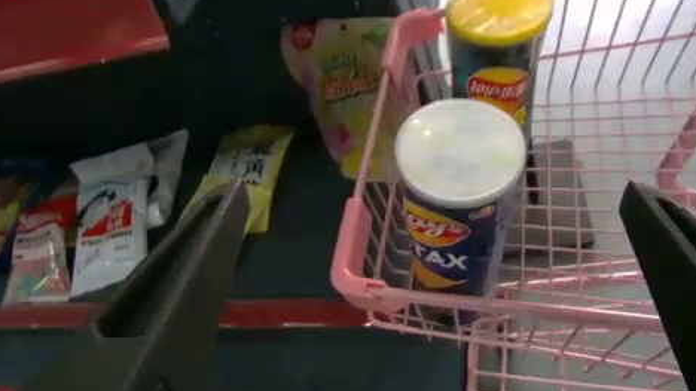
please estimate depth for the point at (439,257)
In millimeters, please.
Looks like 305 millimeters.
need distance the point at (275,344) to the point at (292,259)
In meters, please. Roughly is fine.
Around 0.46 meters, point to point.
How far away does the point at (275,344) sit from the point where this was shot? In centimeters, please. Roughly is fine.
103 centimeters.
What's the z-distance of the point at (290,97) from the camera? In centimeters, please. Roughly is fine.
The camera is 73 centimeters from the point at (290,97).
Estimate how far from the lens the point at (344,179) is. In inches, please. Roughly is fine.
Its depth is about 27 inches.
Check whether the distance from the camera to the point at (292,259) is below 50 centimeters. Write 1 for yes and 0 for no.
0
